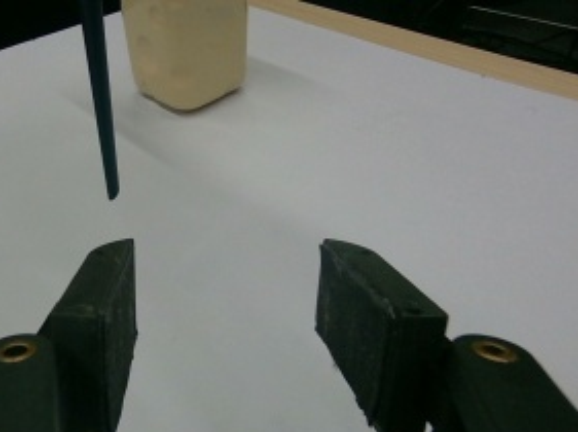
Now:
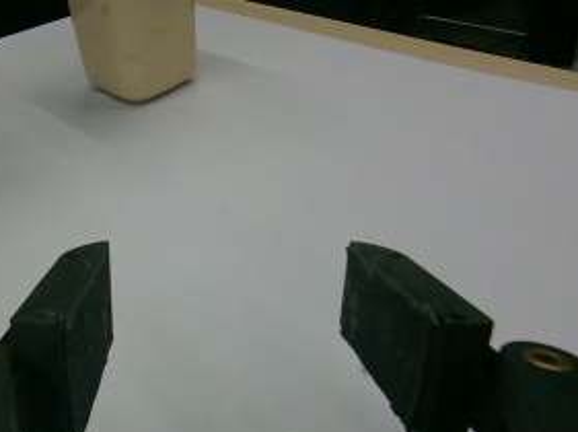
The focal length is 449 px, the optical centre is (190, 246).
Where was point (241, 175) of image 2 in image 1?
[290, 195]
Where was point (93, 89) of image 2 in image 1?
[141, 95]
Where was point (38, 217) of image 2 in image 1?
[90, 229]
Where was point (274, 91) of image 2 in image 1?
[322, 103]
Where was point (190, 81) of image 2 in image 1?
[238, 90]
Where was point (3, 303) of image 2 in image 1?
hidden
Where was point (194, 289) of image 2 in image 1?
[245, 313]
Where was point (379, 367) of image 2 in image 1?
on the gripper
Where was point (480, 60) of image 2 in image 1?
[537, 73]
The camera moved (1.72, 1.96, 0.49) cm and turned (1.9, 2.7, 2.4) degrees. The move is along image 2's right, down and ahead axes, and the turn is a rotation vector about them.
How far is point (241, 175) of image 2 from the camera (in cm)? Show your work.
Same point in image 1: (290, 195)
Lens distortion: small
Corrected for the turn = (290, 195) rotated by (-1.9, -2.7, -2.4) degrees = (266, 207)
Shift in y = 207 − 175 = 32 px
Pixels from centre = 207 − 246 = -39 px
Depth = (focal length × move down − pixels from centre × move ahead) / shift = (449 × 1.96 − (-39) × 0.49) / 32 = (880.04 − (-19.11)) / 32 = 899.15 / 32 = 28.1 cm
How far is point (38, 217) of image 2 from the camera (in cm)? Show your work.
Same point in image 1: (90, 229)
Lens distortion: small
Corrected for the turn = (90, 229) rotated by (-1.9, -2.7, -2.4) degrees = (67, 248)
Shift in y = 248 − 217 = 31 px
Pixels from centre = 248 − 246 = 2 px
Depth = (focal length × move down − pixels from centre × move ahead) / shift = (449 × 1.96 − 2 × 0.49) / 31 = (880.04 − 0.98) / 31 = 879.06 / 31 = 28.4 cm
